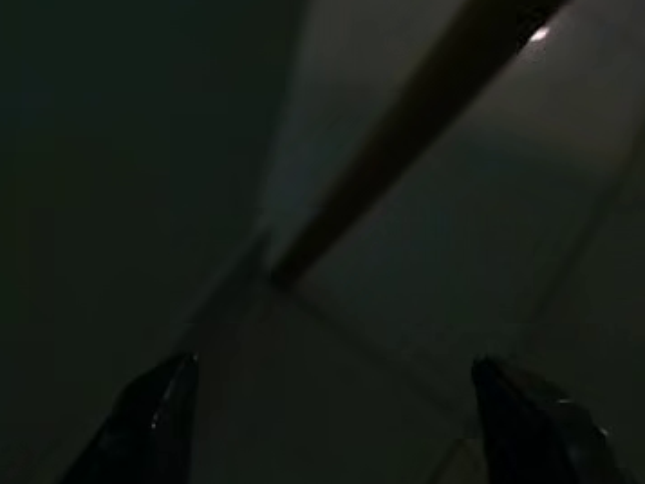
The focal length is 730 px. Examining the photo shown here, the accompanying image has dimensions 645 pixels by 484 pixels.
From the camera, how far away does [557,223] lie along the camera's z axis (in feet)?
2.813

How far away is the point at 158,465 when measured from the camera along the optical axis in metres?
0.084

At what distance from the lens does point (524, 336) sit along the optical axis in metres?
0.786

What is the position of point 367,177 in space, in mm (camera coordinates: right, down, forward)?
(35, -50, 584)

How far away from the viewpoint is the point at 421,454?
70.2 cm

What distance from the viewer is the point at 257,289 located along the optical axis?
2.417ft

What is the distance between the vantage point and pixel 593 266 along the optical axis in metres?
0.844

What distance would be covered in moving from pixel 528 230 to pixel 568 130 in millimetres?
155

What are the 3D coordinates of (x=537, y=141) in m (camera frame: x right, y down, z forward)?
(0.259, -0.120, 0.898)

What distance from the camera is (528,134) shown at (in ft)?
2.951

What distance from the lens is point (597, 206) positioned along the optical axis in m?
0.878

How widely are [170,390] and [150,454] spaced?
0.056 feet

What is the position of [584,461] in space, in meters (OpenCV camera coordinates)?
(0.029, 0.024, 0.080)

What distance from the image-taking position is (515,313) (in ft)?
2.615
